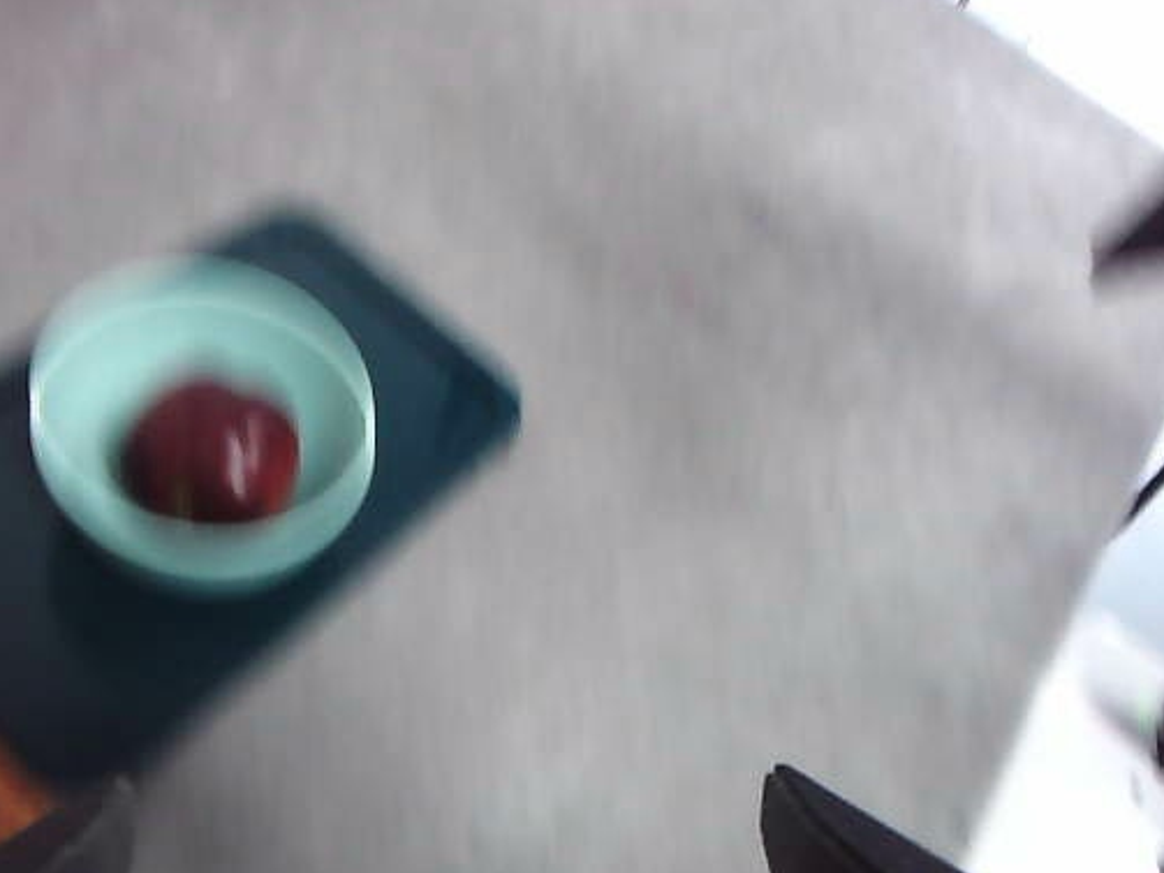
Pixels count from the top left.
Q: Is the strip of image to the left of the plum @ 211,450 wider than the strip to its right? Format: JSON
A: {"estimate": "no"}
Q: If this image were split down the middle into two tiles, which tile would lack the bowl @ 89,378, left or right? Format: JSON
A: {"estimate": "right"}
